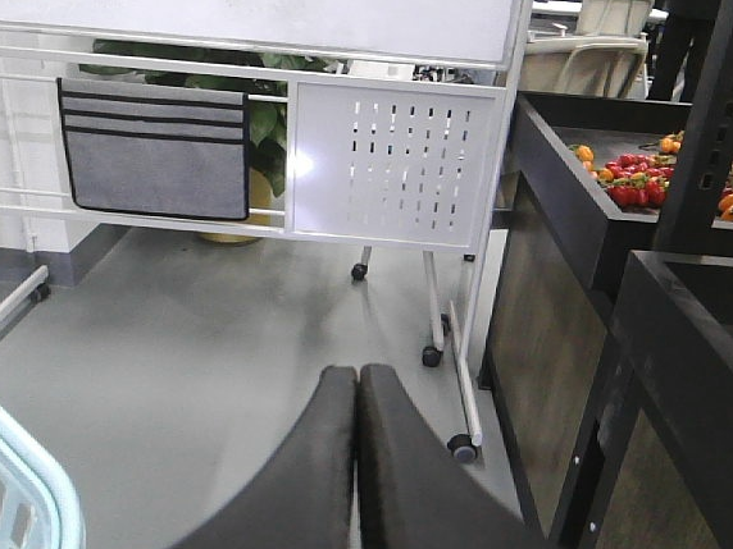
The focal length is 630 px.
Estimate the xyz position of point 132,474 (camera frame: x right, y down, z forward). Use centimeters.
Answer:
(-48.4, 41.3, 132.8)

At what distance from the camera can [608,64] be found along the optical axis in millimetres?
1452

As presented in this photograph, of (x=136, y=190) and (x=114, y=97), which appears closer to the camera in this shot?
(x=114, y=97)

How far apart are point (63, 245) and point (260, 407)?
0.859 metres

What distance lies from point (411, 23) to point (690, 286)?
31.58 inches

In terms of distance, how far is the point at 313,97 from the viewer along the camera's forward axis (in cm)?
132.4

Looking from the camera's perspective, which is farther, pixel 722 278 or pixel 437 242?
pixel 437 242

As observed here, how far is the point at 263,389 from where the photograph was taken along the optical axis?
5.240ft

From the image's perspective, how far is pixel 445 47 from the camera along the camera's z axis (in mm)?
1274

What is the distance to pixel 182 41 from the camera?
1.276 metres

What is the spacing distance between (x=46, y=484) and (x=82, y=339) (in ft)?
5.214

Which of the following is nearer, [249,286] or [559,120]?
[559,120]

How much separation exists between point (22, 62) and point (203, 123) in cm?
67.0

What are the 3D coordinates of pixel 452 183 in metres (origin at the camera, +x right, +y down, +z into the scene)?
(0.191, -0.203, 1.408)

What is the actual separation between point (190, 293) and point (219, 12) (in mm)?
969

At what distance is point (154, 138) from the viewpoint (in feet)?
4.475

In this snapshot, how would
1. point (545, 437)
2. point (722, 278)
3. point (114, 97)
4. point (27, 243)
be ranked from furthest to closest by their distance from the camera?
1. point (27, 243)
2. point (114, 97)
3. point (545, 437)
4. point (722, 278)

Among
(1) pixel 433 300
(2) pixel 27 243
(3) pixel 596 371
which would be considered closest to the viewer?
(3) pixel 596 371

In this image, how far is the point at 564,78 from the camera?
142.4cm

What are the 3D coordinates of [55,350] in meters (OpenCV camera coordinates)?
(-0.818, 0.199, 1.676)

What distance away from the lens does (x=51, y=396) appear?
1514 millimetres

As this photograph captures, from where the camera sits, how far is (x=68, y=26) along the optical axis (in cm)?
127.4

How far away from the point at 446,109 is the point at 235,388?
0.848 metres
